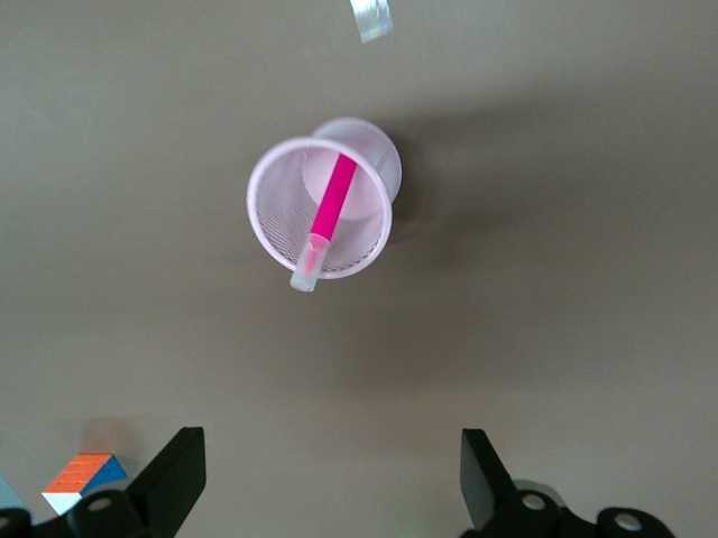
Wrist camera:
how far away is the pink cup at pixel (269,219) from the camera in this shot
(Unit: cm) 28.8 centimeters.
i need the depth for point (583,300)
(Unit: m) 0.363 meters.
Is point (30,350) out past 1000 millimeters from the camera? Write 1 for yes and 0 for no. 0
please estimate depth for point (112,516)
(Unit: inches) 3.9 inches.
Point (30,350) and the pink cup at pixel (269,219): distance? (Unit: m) 0.428 meters.
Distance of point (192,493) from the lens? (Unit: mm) 140 millimeters.
